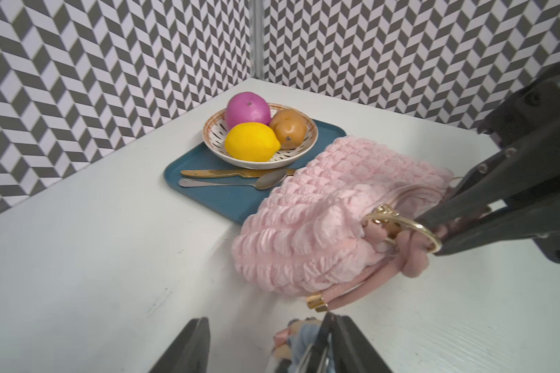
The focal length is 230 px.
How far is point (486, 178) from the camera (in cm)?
12.6
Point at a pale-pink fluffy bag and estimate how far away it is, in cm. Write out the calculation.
Position in the image: (306, 249)
Edges: (265, 199), (423, 247)
Apparent size = sqrt((423 - 265)^2 + (247 - 199)^2) = 165 px
Real size: about 12.3 cm
Depth = focal length * real size / apparent size = 230 * 12.3 / 165 = 17.1 cm
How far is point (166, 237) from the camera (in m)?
0.294
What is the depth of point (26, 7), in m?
0.293
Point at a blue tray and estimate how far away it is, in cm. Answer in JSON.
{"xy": [236, 201], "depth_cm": 32.9}
